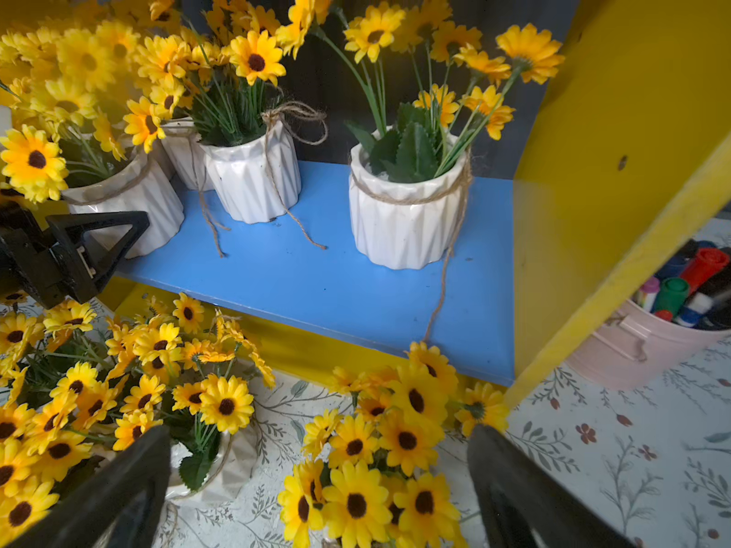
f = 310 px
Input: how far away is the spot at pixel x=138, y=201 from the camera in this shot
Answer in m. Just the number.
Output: 0.274
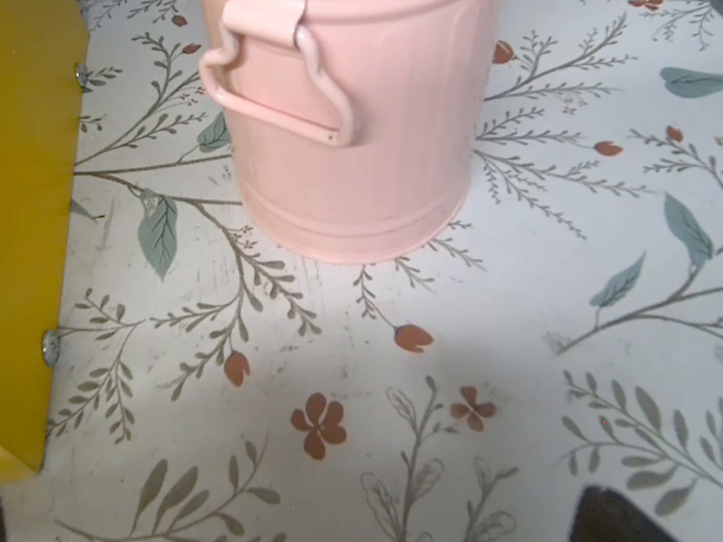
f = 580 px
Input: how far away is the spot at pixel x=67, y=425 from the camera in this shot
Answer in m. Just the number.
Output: 0.177
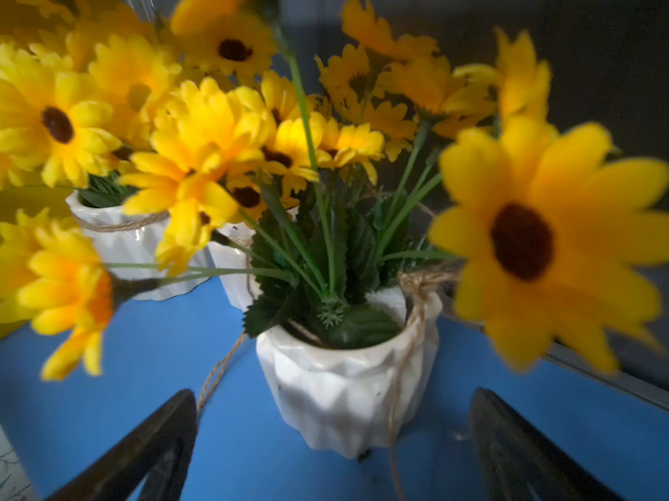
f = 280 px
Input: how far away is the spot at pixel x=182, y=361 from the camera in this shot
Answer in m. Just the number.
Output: 0.192
